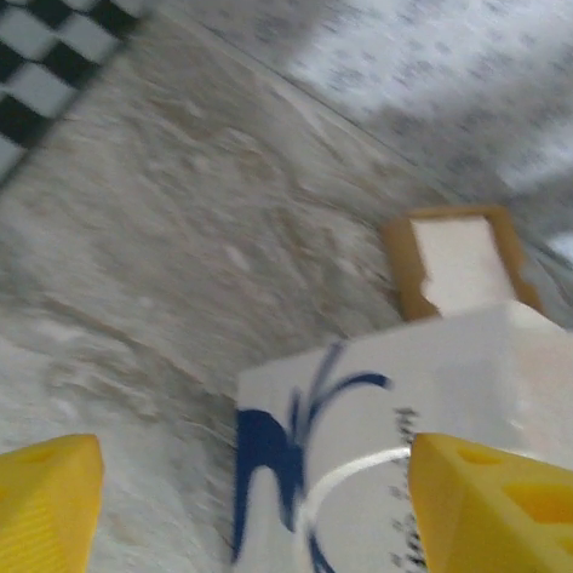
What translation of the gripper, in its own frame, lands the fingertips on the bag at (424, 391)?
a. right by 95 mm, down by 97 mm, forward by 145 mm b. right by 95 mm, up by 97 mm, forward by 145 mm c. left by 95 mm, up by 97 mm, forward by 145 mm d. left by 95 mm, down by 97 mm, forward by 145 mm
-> a
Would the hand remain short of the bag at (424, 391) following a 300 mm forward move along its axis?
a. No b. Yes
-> a
